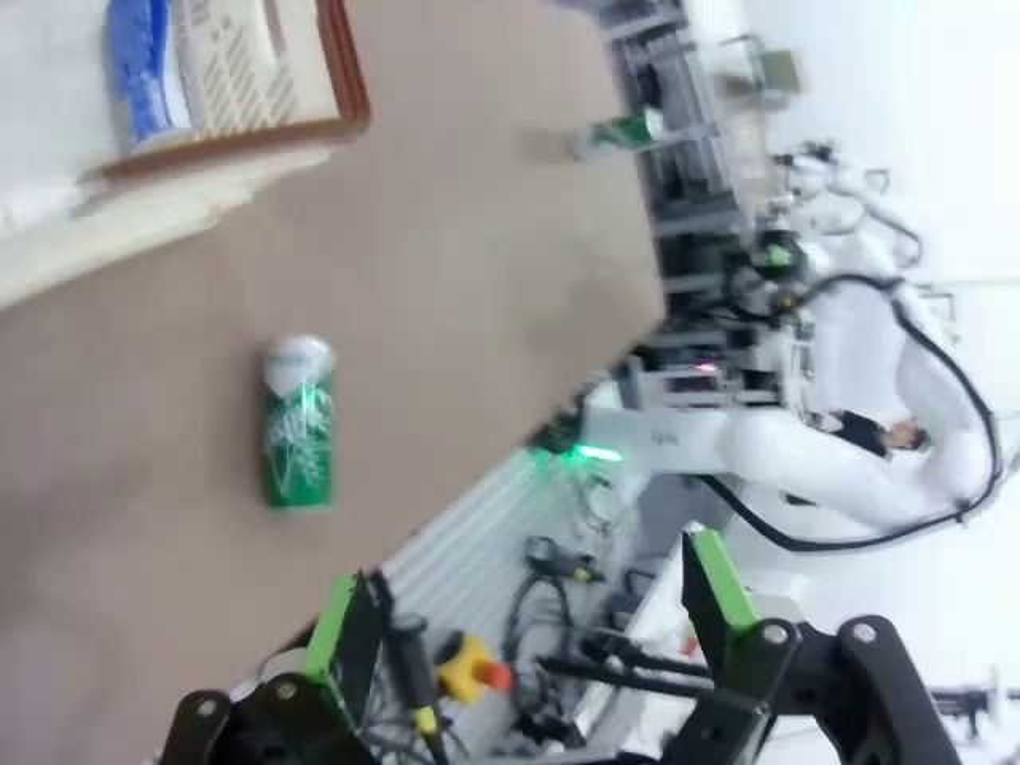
how far away is the green drink can located at (298,362) from the camera in this shot
Answer in centimetres.
~41.2 centimeters

Looking at this picture, how long is the green drink can located at (298,362)? Answer in centimetres.
~13.1 centimeters

